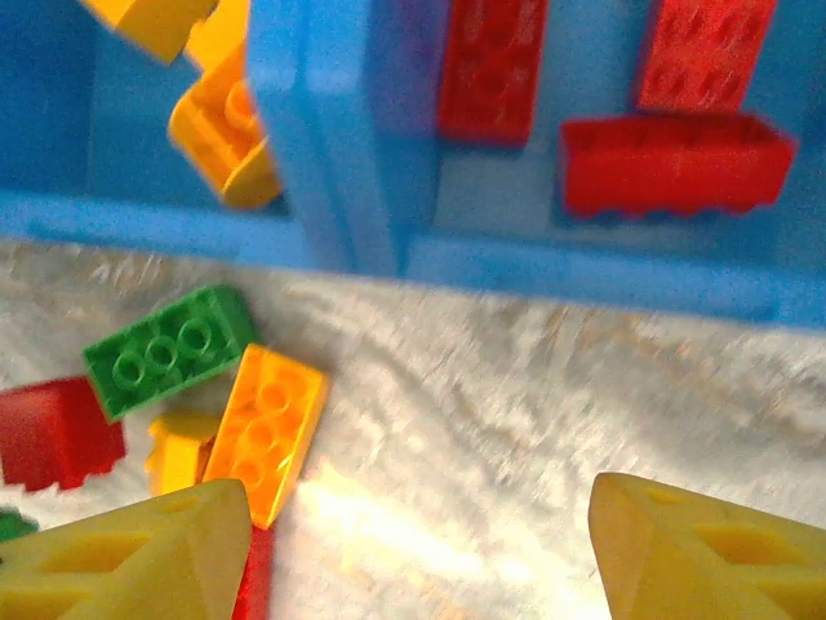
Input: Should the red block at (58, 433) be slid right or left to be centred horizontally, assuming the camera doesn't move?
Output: right
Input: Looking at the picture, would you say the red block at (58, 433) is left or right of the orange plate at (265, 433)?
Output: left
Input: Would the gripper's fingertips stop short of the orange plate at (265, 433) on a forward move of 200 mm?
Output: no
